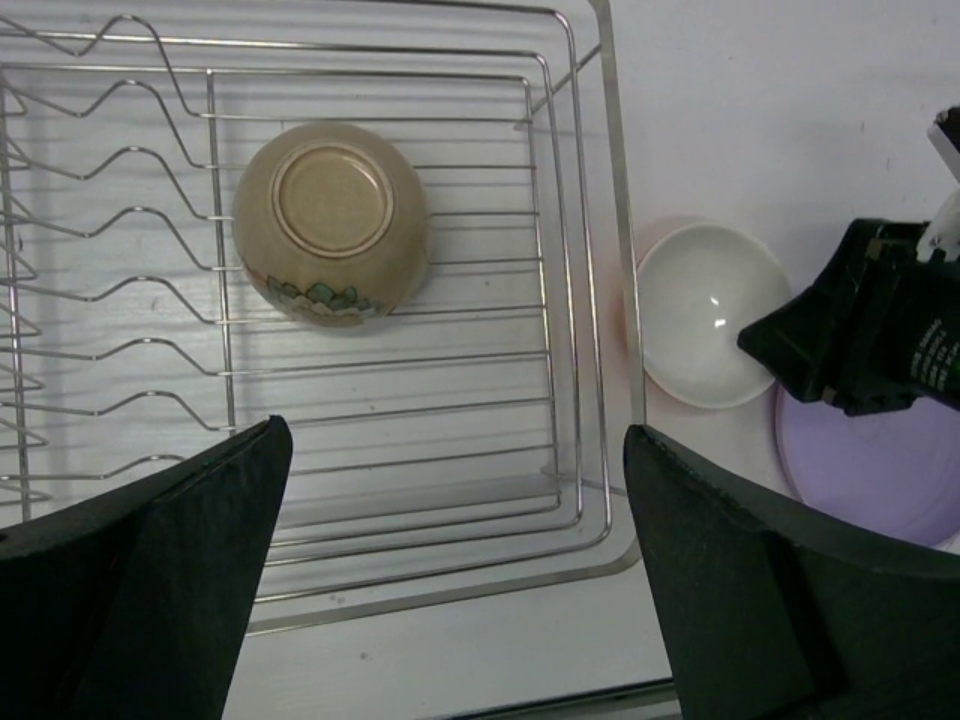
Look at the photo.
Q: If the white bowl near (708, 281) were knocked straight sideways toward the farther of the photo's left and right edges, which edge would it head for, left or right?
A: left
Q: Which way should a virtual pan shift the view, right or left, so that the white bowl near (708, 281) drifts toward the edge?
A: left
Q: Would panning the wrist camera slightly left bring the lilac plate near (881, 473) nearer the image centre?
A: no
